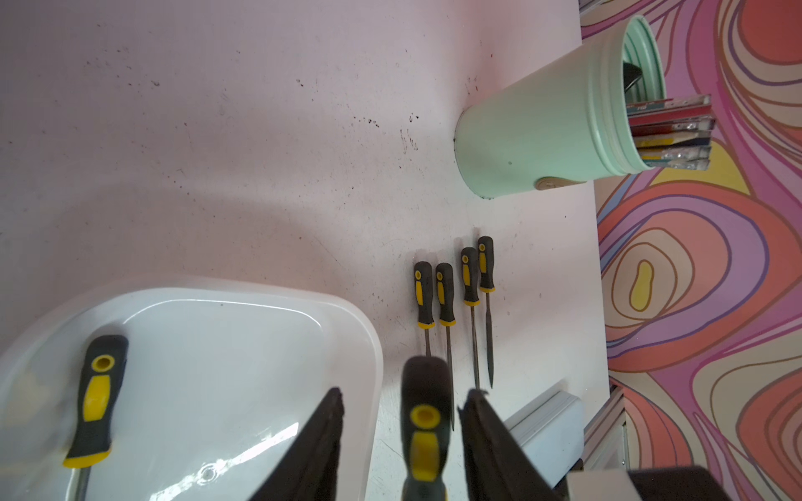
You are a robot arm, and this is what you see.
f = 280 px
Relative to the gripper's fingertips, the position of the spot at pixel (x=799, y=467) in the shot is lower.
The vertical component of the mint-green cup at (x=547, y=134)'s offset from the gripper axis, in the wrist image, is 60 mm up.
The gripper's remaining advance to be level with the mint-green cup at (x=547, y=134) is 188 mm.
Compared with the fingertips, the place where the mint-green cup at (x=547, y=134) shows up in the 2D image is higher.
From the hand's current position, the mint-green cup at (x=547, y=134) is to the right.
